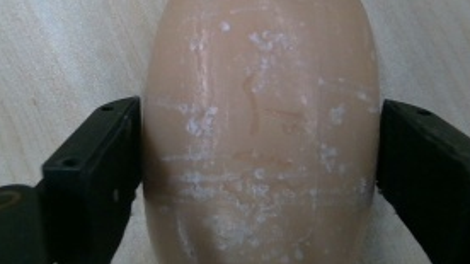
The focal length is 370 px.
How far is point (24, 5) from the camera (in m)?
0.107
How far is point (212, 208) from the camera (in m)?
0.073
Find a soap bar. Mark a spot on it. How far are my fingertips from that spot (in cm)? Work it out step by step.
Where the fingertips would meet: pixel (251, 115), depth ≈ 11.2 cm
Soap bar: pixel (261, 109), depth ≈ 7.2 cm
Forward = object depth - fingertip depth = 7.2 - 11.2 = -4.0 cm
Right of the fingertips ≈ -0.1 cm
Down from the fingertips ≈ -0.3 cm
Straight-line distance = √(forward² + right² + down²) = √((-4.0)² + (-0.1)² + (-0.3)²) = 4.0 cm
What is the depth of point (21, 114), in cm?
10.8
